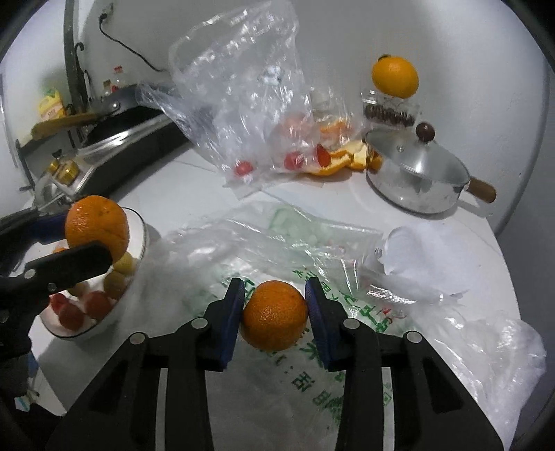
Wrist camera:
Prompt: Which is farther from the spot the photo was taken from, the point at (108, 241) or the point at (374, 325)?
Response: the point at (374, 325)

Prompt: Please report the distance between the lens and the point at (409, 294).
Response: 10.8 cm

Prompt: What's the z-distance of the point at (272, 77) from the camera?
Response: 24.0 cm

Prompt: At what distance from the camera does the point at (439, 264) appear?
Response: 10.5 cm

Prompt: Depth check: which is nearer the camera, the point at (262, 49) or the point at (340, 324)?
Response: the point at (340, 324)

